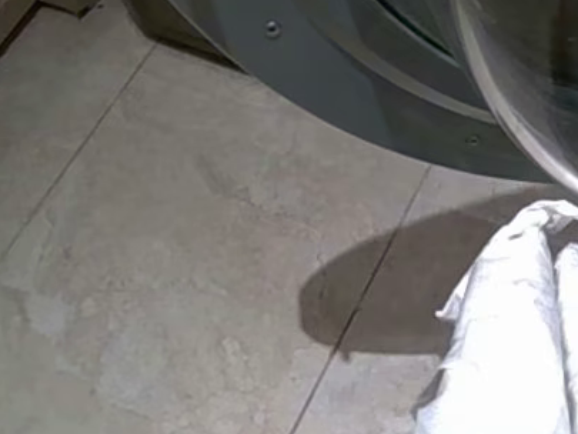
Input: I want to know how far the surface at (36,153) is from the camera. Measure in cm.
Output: 107.0 centimeters
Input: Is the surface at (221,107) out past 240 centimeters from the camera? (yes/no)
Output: no
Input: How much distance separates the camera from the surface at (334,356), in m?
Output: 0.856 meters
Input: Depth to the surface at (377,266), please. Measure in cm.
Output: 90.1 centimeters
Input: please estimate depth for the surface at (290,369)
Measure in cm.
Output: 85.9 centimeters
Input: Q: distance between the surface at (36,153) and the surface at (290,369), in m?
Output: 0.397 meters
